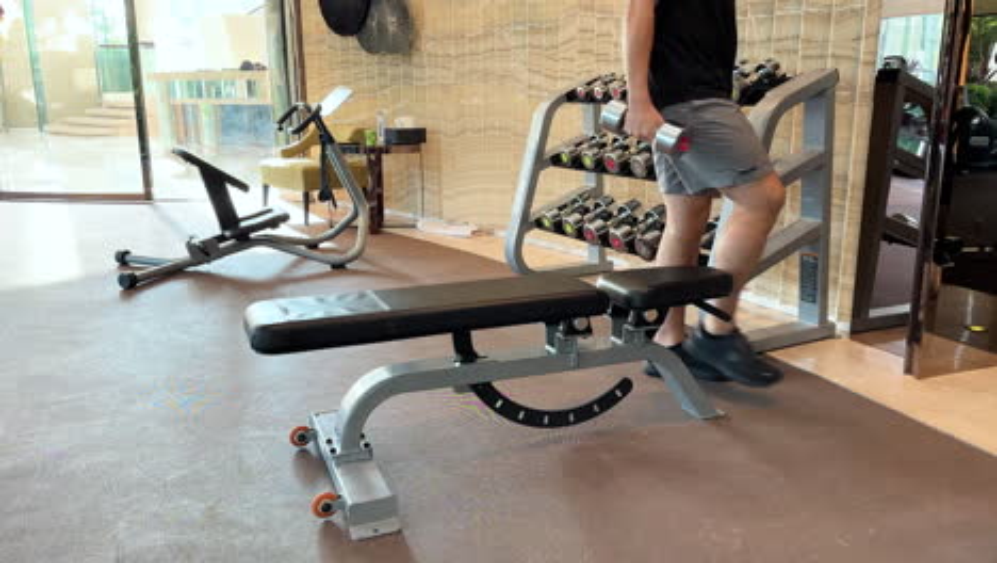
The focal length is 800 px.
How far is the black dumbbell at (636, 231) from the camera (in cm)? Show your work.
Edges: (608, 231), (661, 231)
True size ≈ 20.5 cm
Apparent size = 661 - 608 = 53 px
Depth = focal length × true size / apparent size = 800 × 20.5 / 53 = 309.4 cm
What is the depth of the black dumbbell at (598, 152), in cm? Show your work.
Edges: (605, 133), (591, 172)
True size ≈ 16.5 cm
Apparent size = √((605 - 591)² + (172 - 133)²) = 41 px
Depth = focal length × true size / apparent size = 800 × 16.5 / 41 = 322.0 cm
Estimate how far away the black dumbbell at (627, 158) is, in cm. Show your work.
Edges: (602, 157), (651, 157)
True size ≈ 18.8 cm
Apparent size = 651 - 602 = 49 px
Depth = focal length × true size / apparent size = 800 × 18.8 / 49 = 306.9 cm
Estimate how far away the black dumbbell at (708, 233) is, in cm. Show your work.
Edges: (714, 217), (705, 250)
True size ≈ 11.8 cm
Apparent size = √((714 - 705)² + (250 - 217)²) = 34 px
Depth = focal length × true size / apparent size = 800 × 11.8 / 34 = 277.6 cm
